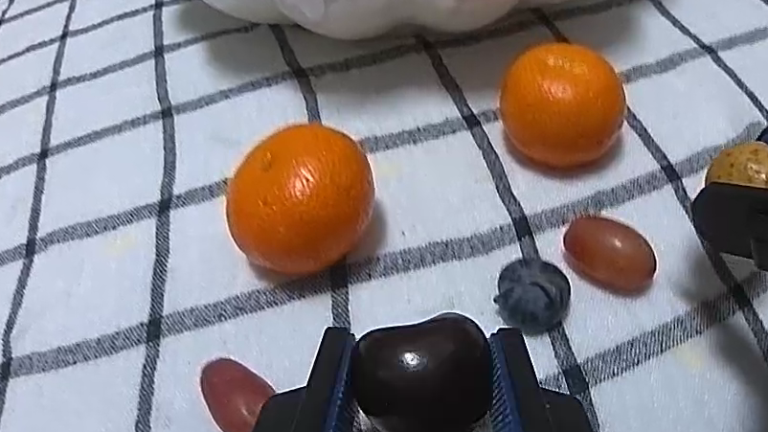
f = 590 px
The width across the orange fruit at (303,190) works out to 4 centimeters.
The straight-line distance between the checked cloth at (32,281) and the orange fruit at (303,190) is 12 centimeters.
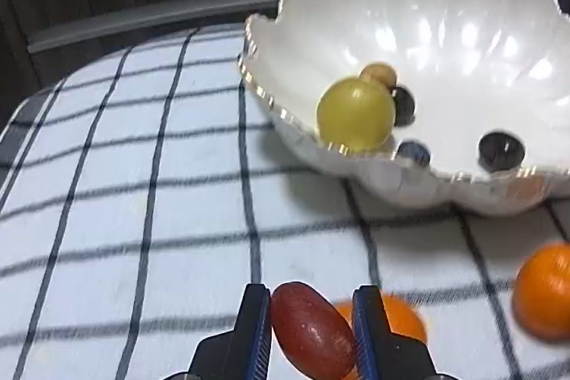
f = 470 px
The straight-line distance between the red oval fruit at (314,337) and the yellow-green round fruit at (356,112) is 18 centimeters.
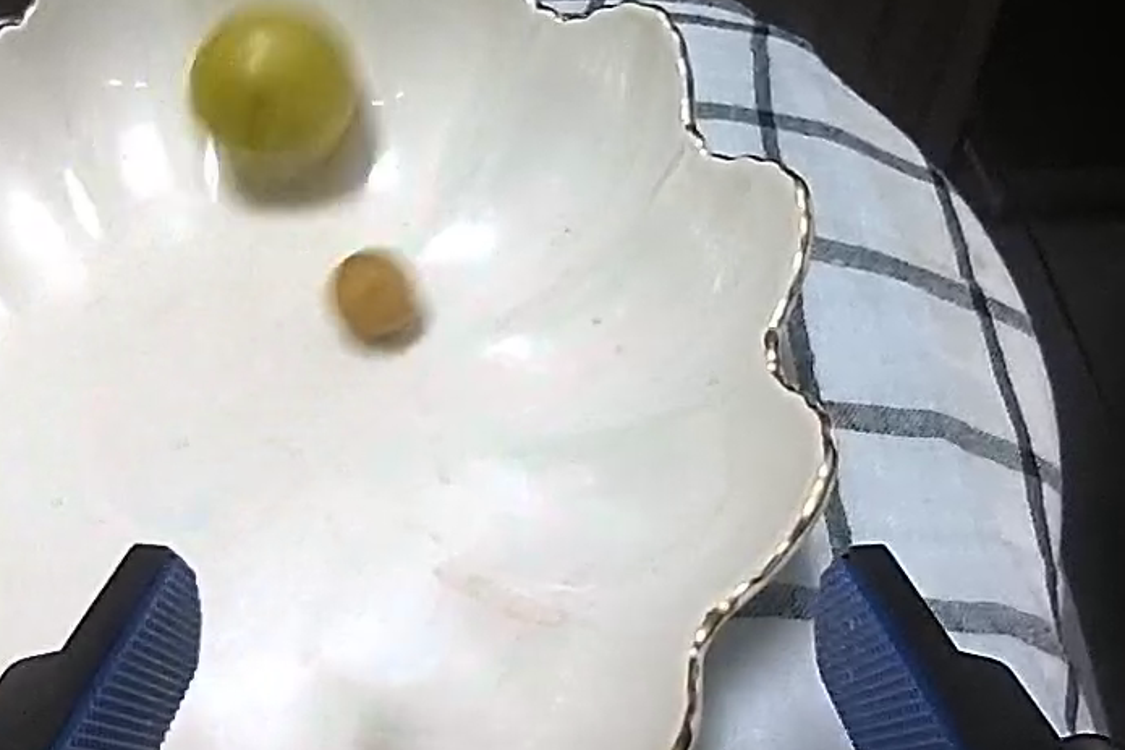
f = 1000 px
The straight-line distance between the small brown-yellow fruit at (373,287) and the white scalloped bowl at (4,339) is 12 centimeters.
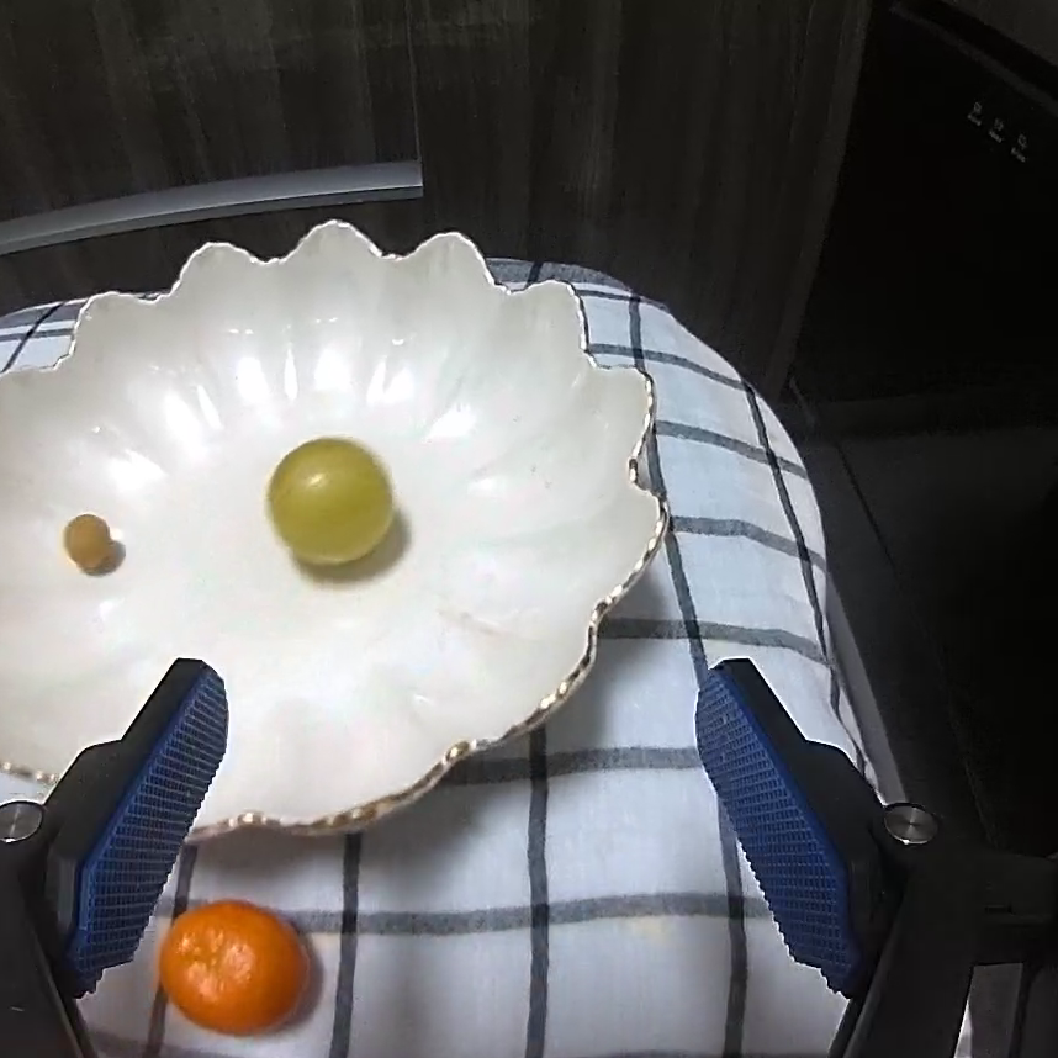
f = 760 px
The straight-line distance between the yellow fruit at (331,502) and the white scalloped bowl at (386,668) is 6 centimeters.
